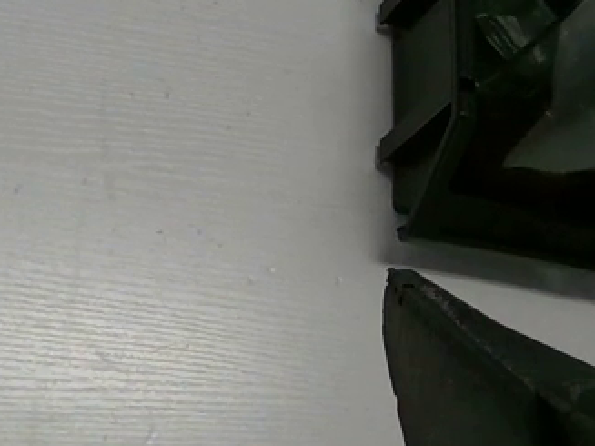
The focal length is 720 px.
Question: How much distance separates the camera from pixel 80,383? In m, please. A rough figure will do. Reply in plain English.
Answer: The z-distance from the camera to pixel 80,383 is 0.29 metres.

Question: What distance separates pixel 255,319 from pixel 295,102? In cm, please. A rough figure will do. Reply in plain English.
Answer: Pixel 295,102 lies at a distance from pixel 255,319 of about 12 centimetres.

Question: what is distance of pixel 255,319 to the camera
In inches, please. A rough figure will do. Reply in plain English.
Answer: The distance from the camera to pixel 255,319 is 13 inches.

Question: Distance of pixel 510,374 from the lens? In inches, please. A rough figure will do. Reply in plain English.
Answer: The camera is separated from pixel 510,374 by 4 inches.

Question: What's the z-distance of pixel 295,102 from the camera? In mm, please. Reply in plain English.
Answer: The depth of pixel 295,102 is 385 millimetres.

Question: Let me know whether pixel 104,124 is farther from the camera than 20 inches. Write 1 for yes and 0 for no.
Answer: 0

